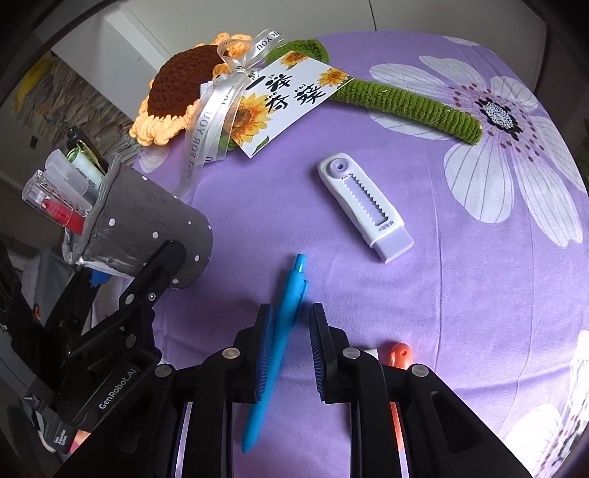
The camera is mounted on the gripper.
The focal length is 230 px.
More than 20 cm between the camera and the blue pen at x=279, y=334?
no
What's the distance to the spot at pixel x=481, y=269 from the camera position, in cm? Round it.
10 cm
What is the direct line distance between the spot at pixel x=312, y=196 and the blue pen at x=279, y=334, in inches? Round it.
4 in
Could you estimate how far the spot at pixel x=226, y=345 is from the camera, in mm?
141 mm
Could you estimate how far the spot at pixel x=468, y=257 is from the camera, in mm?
107 mm
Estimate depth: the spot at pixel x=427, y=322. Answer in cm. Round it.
11 cm
